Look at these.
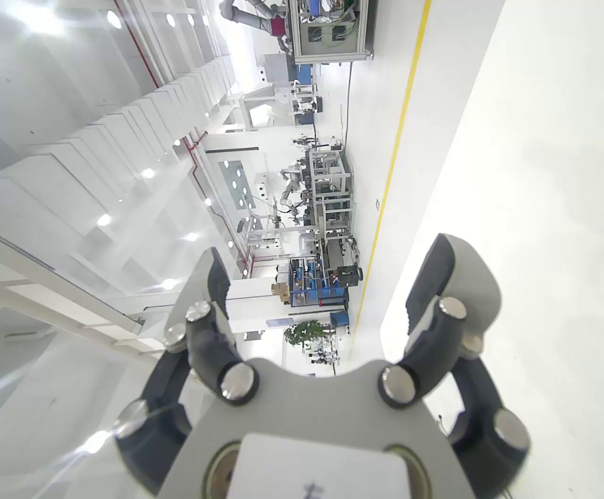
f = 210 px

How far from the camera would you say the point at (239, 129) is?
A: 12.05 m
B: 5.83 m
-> B
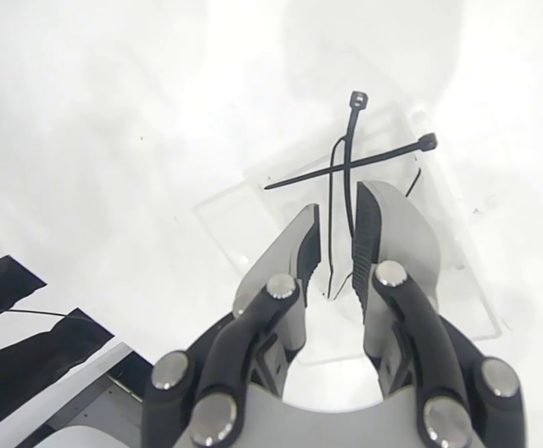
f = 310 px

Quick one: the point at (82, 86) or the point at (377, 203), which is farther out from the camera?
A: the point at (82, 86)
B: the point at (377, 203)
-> A
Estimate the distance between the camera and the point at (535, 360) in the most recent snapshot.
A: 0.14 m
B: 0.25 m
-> A
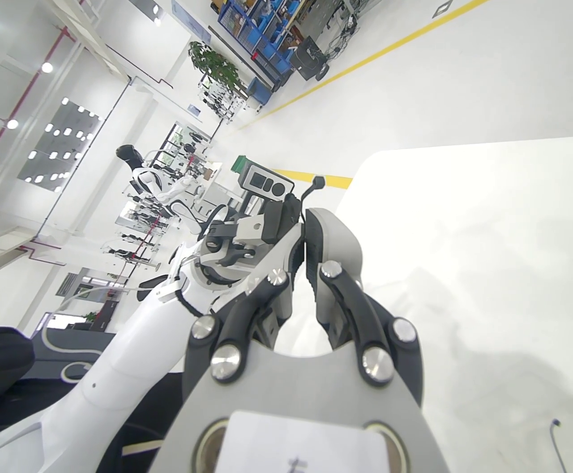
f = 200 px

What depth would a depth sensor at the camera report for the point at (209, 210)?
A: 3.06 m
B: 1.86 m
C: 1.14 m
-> A
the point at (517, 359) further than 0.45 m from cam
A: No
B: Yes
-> A
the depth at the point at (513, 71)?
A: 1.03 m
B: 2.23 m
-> A
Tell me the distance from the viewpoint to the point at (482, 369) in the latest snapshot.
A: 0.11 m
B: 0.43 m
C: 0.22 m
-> C
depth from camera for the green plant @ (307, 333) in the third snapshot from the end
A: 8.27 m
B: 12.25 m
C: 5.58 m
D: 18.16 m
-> C
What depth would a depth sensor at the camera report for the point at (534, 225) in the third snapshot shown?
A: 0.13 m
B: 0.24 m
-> B
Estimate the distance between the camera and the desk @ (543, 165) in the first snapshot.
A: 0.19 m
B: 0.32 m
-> A
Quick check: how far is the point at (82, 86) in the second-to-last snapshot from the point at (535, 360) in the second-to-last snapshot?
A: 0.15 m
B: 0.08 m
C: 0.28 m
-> C
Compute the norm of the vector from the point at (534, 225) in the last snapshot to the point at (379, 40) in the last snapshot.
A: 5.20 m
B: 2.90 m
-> B
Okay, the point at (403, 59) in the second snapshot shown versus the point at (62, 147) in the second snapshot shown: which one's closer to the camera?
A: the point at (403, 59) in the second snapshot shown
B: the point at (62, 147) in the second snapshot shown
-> A
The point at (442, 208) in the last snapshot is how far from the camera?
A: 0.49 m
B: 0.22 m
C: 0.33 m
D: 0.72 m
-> C
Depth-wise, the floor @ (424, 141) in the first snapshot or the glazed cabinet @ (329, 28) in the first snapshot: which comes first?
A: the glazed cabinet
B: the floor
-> B
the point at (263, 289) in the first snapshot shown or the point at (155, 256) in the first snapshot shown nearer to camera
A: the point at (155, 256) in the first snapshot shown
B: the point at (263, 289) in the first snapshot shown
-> A
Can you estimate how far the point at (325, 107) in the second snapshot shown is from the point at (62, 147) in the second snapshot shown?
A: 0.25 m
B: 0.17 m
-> B
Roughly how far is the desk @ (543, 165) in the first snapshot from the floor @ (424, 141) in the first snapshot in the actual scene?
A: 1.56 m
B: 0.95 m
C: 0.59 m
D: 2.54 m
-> A
